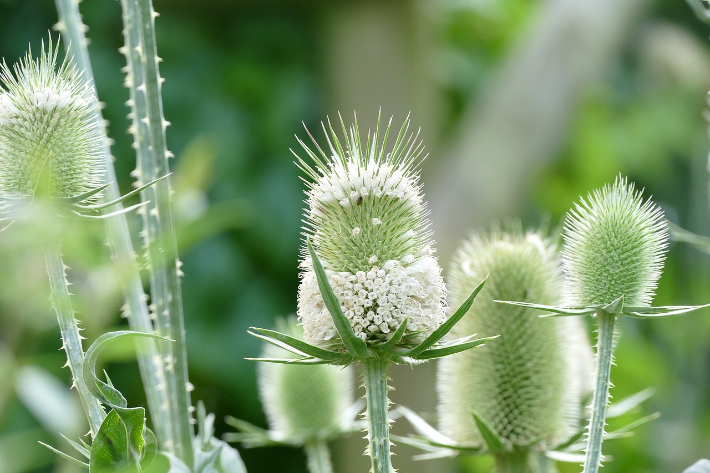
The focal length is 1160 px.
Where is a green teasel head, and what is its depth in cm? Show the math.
Position in the image: (369, 238)
Edge pixels: (356, 123), (378, 342)
Apparent size = √((378 − 356)² + (342 − 123)²) = 220 px
Actual size ≈ 6.4 cm
Depth = focal length × actual size ÷ apparent size = 1160 × 6.4 ÷ 220 = 33.7 cm
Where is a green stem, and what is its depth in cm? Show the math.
Position in the image: (70, 334)
Edge pixels: (49, 247), (94, 434)
Apparent size = √((94 − 49)² + (434 − 247)²) = 192 px
Actual size ≈ 5.3 cm
Depth = focal length × actual size ÷ apparent size = 1160 × 5.3 ÷ 192 = 32.0 cm
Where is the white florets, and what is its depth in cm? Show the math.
Position in the image: (376, 301)
Edge pixels: (298, 313), (444, 290)
Apparent size = √((444 − 298)² + (313 − 290)²) = 148 px
Actual size ≈ 4.2 cm
Depth = focal length × actual size ÷ apparent size = 1160 × 4.2 ÷ 148 = 32.9 cm
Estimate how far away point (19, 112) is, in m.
0.322
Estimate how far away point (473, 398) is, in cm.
47.1
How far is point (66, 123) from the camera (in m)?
0.329
